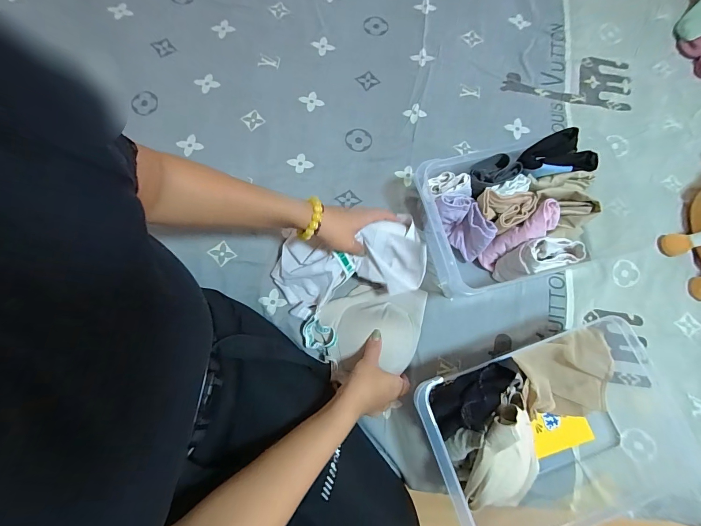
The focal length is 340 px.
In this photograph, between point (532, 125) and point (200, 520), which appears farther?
point (532, 125)

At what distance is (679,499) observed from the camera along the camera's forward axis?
53.6cm

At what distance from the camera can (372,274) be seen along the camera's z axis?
1.832ft

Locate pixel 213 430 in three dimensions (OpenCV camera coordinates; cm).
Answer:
(-17.0, 20.8, 41.8)

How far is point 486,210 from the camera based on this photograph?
556mm

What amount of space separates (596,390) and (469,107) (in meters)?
0.568

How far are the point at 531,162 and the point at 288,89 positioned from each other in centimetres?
48.7

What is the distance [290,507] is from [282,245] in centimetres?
37.7

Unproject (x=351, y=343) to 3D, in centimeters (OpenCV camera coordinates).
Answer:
(0.2, 13.2, 55.3)

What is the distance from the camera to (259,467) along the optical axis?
1.258ft

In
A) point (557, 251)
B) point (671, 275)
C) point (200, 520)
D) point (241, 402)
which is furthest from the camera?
point (671, 275)

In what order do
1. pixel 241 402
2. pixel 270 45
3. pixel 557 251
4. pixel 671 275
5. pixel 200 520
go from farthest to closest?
pixel 270 45 > pixel 671 275 > pixel 557 251 > pixel 241 402 > pixel 200 520

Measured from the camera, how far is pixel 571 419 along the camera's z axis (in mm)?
552

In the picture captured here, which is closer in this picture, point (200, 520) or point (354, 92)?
point (200, 520)

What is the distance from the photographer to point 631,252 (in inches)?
24.57

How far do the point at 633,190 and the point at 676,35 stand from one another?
0.394 meters

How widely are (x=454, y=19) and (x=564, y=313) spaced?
0.654 meters

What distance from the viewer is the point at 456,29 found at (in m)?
0.731

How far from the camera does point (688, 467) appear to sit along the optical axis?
53.2 cm

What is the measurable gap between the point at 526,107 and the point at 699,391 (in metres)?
0.596

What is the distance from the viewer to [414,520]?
0.499m

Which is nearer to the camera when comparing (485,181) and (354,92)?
(485,181)

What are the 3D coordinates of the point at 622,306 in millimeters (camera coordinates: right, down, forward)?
(488, 78, 607)
